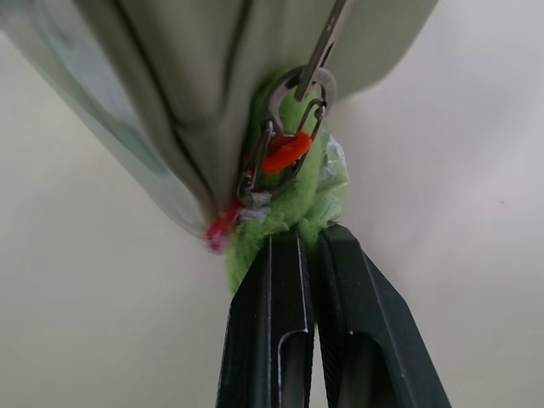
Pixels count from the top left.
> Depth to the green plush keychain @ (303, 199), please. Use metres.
0.082 metres
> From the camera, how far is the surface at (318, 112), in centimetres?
8.3 centimetres
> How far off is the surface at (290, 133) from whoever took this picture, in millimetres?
79 millimetres
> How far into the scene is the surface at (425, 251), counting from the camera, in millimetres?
116 millimetres
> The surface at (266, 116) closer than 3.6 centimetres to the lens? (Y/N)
N
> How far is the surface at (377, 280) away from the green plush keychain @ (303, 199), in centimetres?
2.6 centimetres
